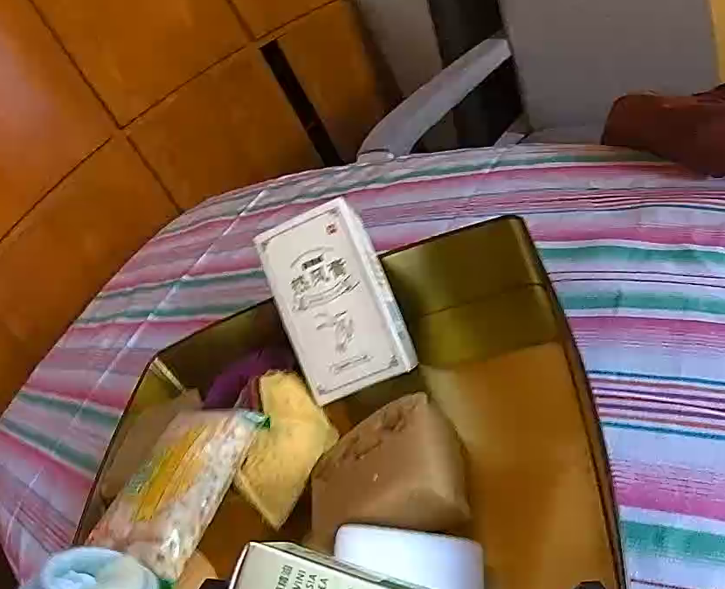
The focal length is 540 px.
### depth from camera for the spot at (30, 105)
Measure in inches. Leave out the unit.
29.6

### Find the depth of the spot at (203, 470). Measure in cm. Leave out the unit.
21.9

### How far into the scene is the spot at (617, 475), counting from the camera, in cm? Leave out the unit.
19.8

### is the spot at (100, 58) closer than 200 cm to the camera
yes

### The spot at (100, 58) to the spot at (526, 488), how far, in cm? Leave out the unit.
99.2

